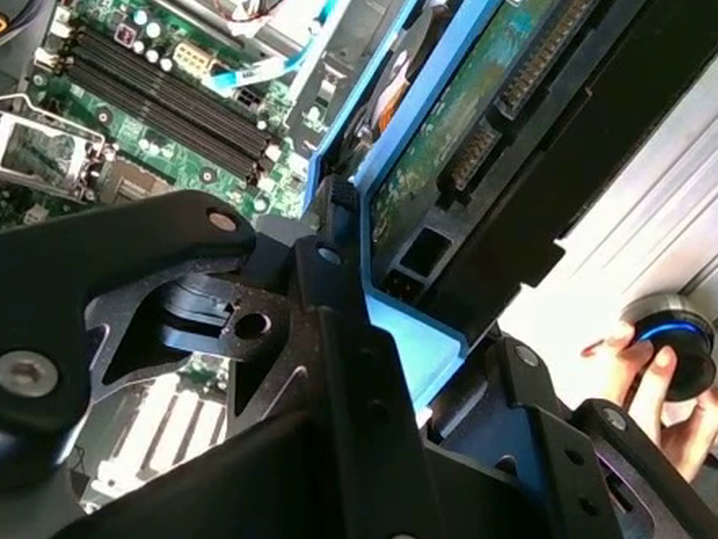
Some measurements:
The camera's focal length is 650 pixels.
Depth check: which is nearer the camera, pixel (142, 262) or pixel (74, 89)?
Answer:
Pixel (142, 262)
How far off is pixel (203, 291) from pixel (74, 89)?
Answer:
Approx. 13.8 in
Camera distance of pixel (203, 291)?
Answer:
Approx. 4.3 in
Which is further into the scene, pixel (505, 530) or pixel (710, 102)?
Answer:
Pixel (710, 102)
